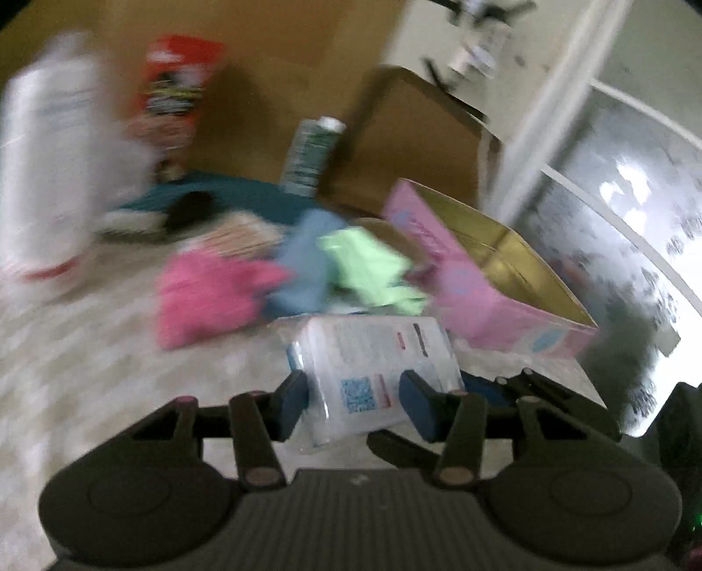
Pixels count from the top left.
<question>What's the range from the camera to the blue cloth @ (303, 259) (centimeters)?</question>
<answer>Roughly 26.0 centimeters.</answer>
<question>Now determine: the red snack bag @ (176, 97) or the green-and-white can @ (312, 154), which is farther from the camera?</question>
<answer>the green-and-white can</answer>
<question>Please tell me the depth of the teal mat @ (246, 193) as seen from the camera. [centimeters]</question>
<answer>About 40.7 centimeters.</answer>
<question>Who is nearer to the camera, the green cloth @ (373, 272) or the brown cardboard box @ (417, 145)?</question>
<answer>The green cloth is closer to the camera.</answer>
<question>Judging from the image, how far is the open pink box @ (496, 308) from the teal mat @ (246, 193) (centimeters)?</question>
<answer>It comes to 34.0 centimeters.</answer>
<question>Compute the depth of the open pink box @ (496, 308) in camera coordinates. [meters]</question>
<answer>I'd estimate 0.289 meters.</answer>
